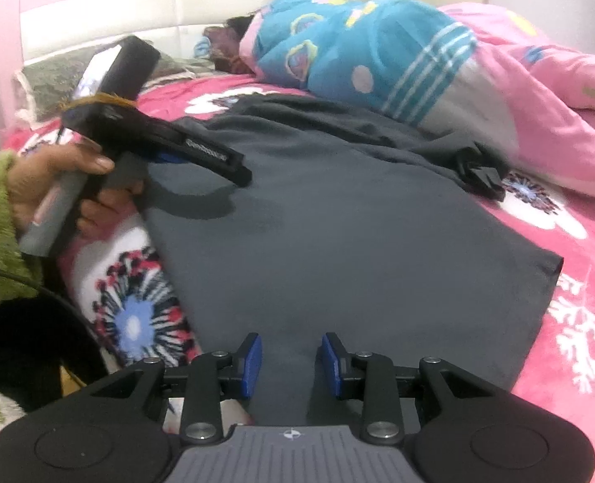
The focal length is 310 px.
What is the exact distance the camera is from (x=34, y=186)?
0.171m

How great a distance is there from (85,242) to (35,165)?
0.075 metres

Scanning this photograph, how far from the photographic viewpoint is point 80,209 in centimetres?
20.3

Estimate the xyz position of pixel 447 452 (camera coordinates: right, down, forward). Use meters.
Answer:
(0.028, 0.038, 0.043)

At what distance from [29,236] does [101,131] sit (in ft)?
0.321

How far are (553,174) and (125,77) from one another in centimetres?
58.3

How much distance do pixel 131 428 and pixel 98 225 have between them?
207 millimetres

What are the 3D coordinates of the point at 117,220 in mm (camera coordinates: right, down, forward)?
(-137, -18, 213)

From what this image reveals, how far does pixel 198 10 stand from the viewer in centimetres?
113.0

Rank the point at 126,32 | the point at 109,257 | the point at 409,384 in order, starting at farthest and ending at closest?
1. the point at 126,32
2. the point at 109,257
3. the point at 409,384

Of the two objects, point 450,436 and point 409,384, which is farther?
point 409,384

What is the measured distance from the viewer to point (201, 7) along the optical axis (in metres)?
1.134

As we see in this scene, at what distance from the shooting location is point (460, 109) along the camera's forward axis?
40.3cm

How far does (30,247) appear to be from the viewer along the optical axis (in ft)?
0.569

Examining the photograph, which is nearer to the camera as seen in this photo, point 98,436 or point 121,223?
point 98,436

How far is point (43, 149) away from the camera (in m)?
0.169

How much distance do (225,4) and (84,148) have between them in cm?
155.2

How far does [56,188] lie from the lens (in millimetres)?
185

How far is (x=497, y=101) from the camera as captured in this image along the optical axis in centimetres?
36.6

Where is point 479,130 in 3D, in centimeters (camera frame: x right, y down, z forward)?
(27.8, -17.5, 40.2)

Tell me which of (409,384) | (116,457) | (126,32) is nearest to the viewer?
(116,457)

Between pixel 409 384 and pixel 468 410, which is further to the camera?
pixel 409 384

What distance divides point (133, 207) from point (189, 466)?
22.2 centimetres
